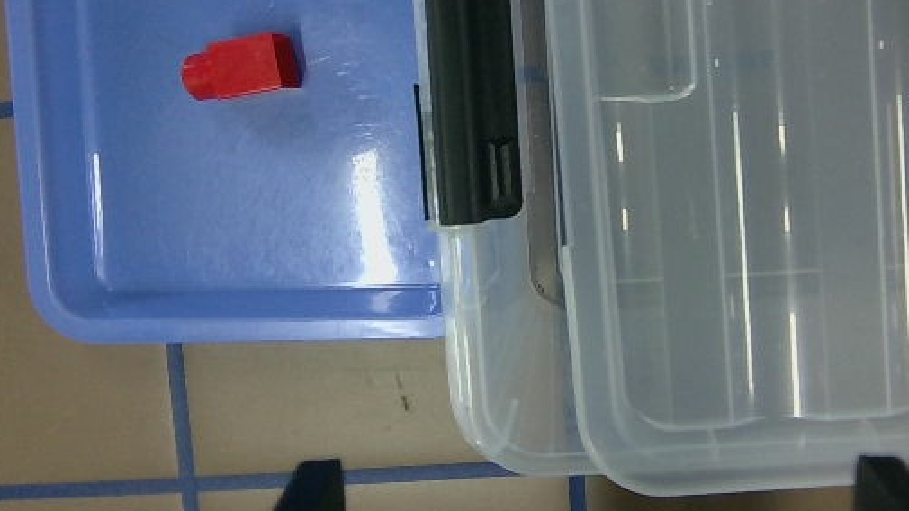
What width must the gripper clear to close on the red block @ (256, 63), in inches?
Roughly 1.2 inches.

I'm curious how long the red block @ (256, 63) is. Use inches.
My estimate is 2.4 inches.

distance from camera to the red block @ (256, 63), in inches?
Maybe 17.9 inches.

